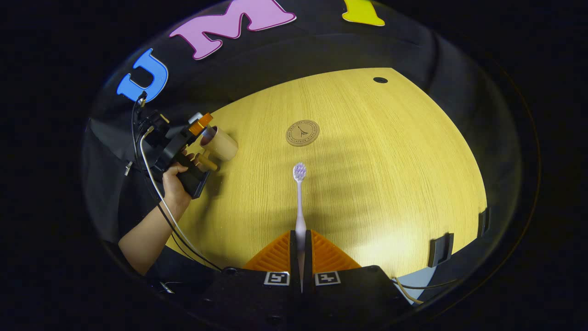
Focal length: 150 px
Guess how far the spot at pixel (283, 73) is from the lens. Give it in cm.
Roughly 46.3 centimeters.
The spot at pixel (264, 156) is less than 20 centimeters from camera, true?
Nope
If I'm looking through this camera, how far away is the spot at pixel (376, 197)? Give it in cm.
Its depth is about 23.8 centimeters.
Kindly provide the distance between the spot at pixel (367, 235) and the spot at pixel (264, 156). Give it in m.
Roughly 0.305 meters.
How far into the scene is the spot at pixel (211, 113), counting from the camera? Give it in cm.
The camera is 63.0 centimeters from the spot at pixel (211, 113).
